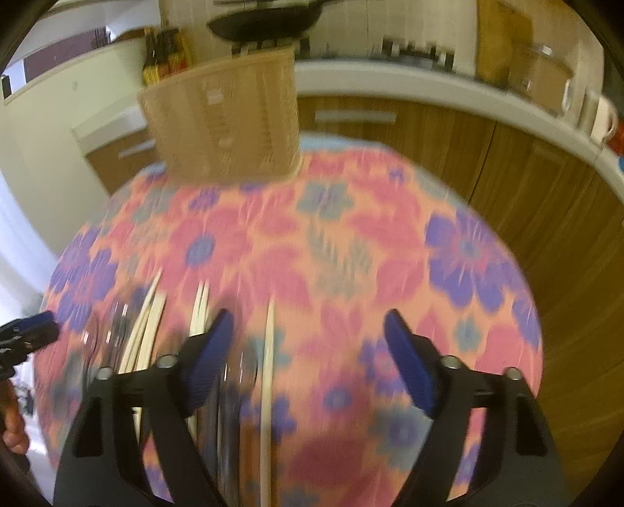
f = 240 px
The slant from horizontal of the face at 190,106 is 87°.
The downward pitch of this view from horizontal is 52°.
